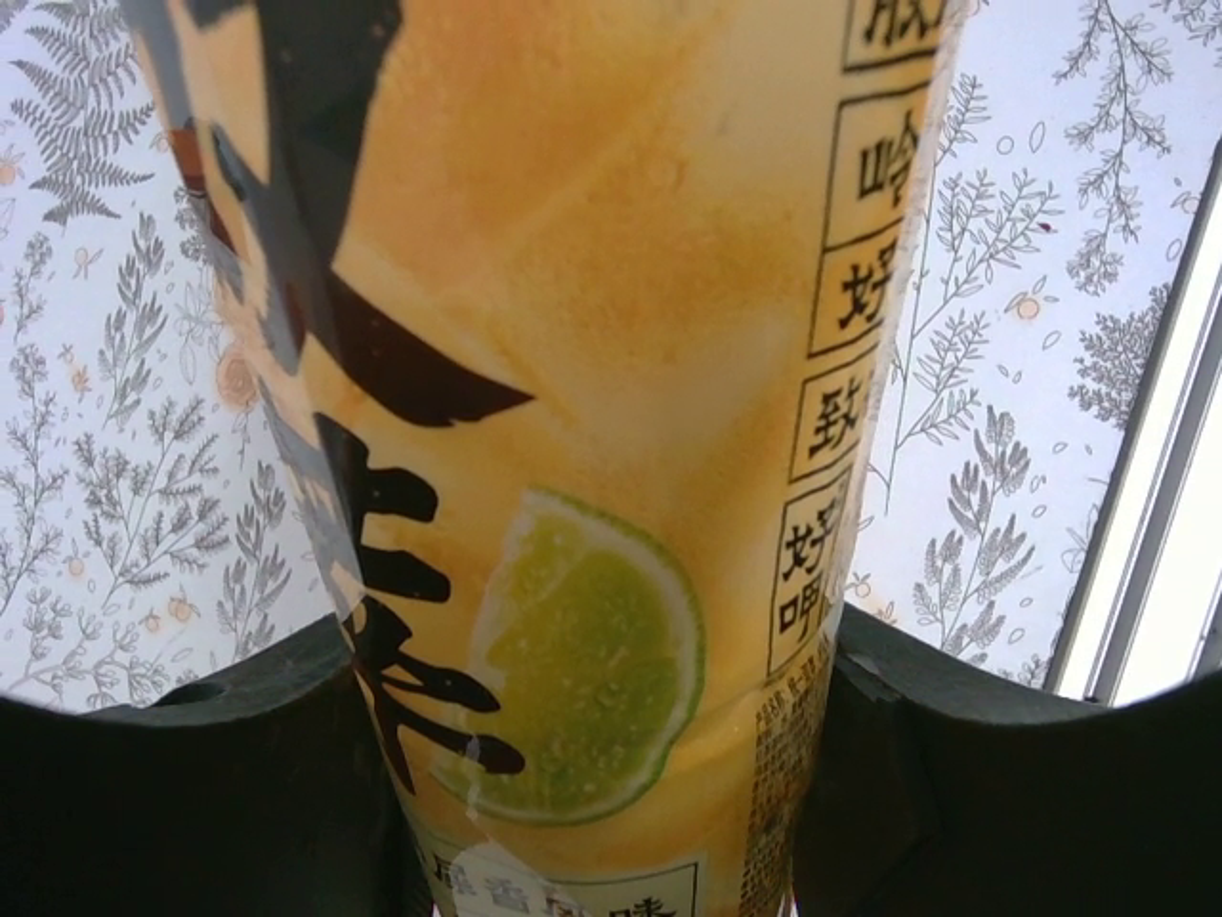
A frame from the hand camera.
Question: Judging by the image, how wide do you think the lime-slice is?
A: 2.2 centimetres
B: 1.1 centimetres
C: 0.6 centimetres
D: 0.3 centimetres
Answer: A

